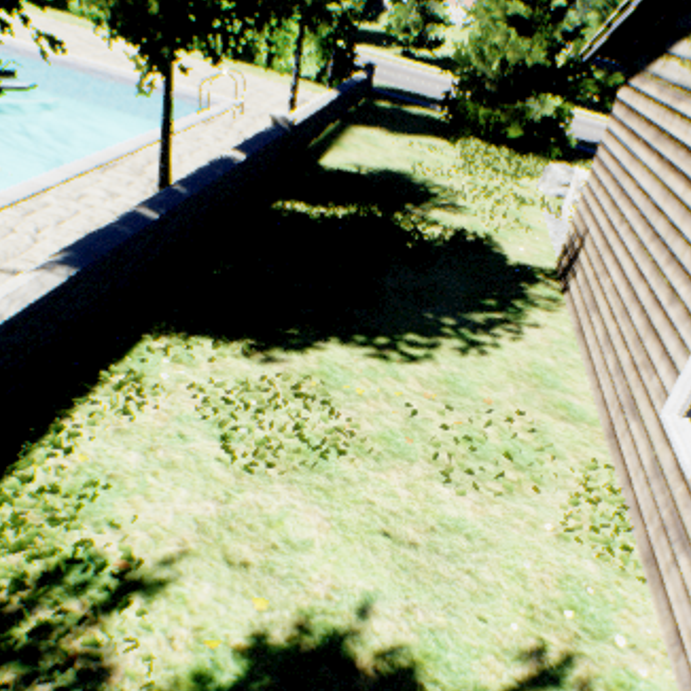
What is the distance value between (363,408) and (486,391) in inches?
67.7

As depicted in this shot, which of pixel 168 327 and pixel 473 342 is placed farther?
pixel 473 342

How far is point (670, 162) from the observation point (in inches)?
311

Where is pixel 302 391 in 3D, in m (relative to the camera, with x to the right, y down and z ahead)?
(-0.42, 0.51, 7.24)

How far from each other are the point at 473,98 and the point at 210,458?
1926 cm

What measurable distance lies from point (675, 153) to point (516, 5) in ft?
48.5

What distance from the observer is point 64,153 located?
17.9 metres

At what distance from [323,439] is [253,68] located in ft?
71.8

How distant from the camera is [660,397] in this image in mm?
6293

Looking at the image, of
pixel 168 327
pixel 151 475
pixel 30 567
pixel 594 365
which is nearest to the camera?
pixel 30 567

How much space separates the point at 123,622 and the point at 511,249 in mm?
10744

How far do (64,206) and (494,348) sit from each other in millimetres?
6430

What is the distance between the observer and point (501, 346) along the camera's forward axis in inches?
362

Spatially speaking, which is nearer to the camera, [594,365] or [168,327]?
[168,327]

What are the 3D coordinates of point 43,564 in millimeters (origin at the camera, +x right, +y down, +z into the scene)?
(-2005, 1498, 4689)

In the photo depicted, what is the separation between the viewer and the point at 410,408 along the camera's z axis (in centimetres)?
734

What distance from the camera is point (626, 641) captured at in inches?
191

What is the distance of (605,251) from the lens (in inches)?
381

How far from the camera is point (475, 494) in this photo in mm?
6169

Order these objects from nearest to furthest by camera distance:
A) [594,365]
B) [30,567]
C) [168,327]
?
1. [30,567]
2. [168,327]
3. [594,365]

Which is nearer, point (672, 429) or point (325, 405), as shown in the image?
point (672, 429)

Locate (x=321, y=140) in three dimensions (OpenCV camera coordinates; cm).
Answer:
(-49, -504, 1790)

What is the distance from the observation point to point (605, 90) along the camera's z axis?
3945 cm
